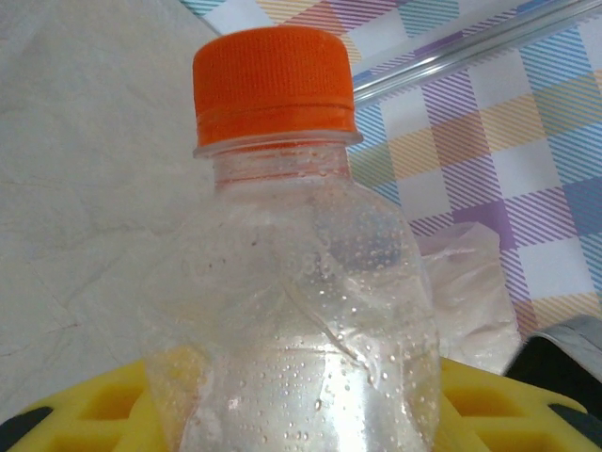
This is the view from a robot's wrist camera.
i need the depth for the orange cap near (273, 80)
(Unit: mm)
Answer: 64
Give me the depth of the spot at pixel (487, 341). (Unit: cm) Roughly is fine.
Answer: 37
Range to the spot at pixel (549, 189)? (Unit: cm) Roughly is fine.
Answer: 61
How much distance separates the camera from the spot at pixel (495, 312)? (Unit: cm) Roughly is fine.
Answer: 38
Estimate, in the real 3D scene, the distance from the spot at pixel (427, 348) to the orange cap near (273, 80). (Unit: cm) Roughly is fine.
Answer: 5
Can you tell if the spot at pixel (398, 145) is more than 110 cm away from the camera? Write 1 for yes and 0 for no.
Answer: 0
